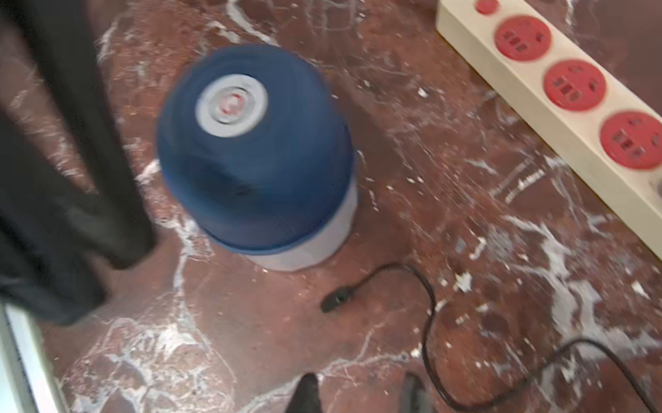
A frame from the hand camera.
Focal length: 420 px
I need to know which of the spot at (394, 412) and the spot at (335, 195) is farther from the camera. The spot at (394, 412).
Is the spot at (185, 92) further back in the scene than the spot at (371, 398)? No.
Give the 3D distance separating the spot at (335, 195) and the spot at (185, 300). 0.131 meters.
